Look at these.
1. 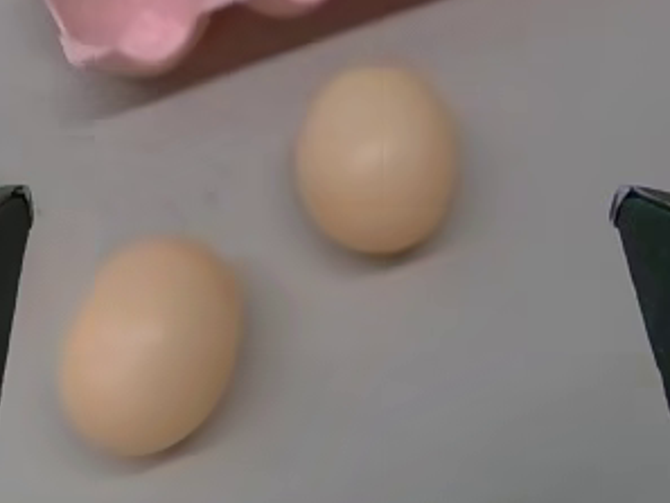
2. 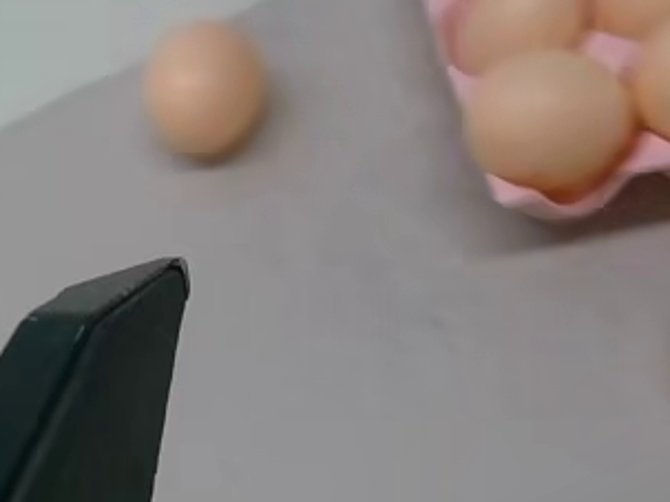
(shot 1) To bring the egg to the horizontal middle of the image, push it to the right.
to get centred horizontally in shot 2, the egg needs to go right.
